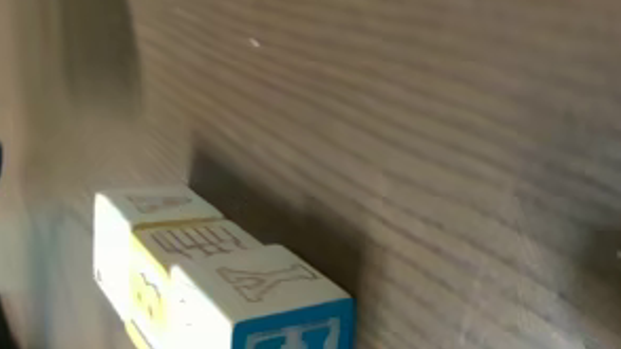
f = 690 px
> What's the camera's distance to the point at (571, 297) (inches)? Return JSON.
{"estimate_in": 4}
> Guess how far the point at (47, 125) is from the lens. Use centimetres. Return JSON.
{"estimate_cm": 39}
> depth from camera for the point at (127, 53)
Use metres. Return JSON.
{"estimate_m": 0.26}
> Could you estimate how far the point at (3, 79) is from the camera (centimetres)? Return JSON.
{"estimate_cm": 52}
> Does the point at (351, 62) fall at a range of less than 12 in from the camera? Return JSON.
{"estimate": true}
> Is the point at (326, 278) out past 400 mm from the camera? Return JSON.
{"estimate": false}
